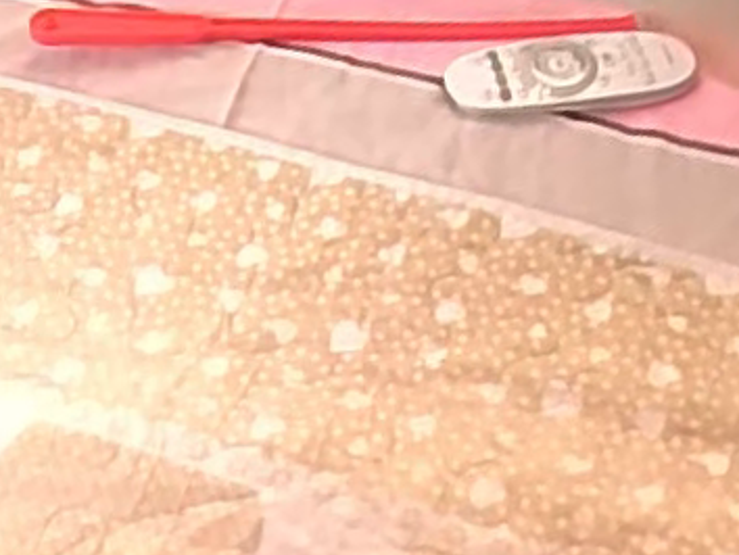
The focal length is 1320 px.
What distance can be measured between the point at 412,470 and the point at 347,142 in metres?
0.187

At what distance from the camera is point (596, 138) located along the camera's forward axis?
70.9 cm

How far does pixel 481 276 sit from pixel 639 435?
106 millimetres

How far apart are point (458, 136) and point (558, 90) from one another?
0.061m

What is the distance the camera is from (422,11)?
0.753 m

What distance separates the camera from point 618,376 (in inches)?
24.59

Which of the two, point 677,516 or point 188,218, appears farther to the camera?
point 188,218

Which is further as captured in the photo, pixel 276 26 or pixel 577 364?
pixel 276 26

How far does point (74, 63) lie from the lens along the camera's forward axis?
0.729 m

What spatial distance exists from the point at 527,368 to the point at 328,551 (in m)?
0.130

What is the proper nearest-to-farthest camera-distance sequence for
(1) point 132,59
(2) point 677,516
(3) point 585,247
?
(2) point 677,516 → (3) point 585,247 → (1) point 132,59

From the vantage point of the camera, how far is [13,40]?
2.424 ft

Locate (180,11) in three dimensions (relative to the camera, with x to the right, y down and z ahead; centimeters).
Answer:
(-10.8, -15.3, 74.7)

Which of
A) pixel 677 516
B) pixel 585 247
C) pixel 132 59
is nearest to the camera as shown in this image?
pixel 677 516

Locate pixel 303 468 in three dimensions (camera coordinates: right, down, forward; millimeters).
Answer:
(-29, 84, 587)

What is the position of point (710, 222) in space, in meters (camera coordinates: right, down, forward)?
(0.171, -0.028, 0.683)

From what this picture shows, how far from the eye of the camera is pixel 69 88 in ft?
2.369

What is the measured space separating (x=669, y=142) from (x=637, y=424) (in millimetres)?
171

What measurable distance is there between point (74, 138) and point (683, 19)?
353 millimetres

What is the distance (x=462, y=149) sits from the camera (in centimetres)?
69.6

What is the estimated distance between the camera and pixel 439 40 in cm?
74.1

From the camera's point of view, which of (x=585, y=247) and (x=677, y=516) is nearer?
(x=677, y=516)

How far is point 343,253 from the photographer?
657 millimetres
